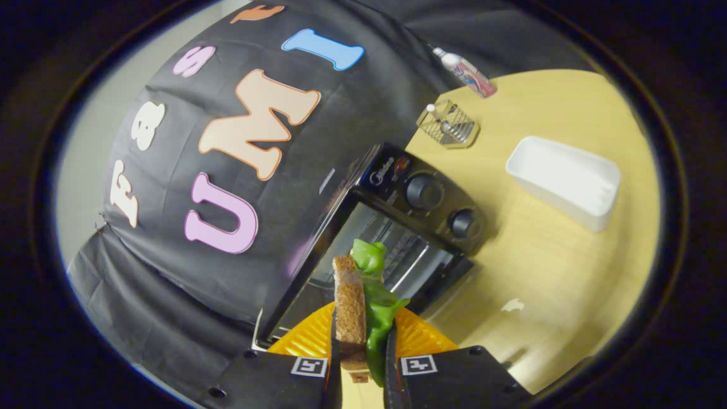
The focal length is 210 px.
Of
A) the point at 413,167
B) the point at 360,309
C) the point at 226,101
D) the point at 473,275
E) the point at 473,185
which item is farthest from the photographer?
the point at 226,101

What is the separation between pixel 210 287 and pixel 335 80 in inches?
41.42

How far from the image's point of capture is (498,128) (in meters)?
0.32

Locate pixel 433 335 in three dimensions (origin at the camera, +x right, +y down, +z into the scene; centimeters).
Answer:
(3.6, 7.4, 7.9)

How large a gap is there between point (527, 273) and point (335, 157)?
62.2cm

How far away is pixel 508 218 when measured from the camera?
0.22 meters

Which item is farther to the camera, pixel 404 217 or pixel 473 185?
pixel 473 185

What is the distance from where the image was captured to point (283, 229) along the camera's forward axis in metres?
0.67

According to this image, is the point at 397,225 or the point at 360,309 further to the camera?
the point at 397,225

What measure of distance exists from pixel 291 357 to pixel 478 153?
422 millimetres

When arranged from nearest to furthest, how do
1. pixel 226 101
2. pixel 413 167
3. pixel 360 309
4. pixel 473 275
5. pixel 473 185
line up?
pixel 360 309, pixel 413 167, pixel 473 275, pixel 473 185, pixel 226 101

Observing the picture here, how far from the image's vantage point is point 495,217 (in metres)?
0.23

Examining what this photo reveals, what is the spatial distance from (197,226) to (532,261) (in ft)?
2.91

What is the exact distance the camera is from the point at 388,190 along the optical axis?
16.8 cm

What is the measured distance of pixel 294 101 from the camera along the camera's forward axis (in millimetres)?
563

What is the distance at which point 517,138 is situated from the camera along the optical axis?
266mm

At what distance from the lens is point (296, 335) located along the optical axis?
79mm

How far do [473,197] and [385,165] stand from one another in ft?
0.69

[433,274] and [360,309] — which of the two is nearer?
[360,309]

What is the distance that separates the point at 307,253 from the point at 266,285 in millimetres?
716

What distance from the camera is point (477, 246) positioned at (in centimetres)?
23.5

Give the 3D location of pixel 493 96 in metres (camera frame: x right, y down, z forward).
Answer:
(0.320, -0.319, 0.369)

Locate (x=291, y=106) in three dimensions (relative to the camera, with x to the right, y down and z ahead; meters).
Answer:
(-0.227, -0.365, 0.566)
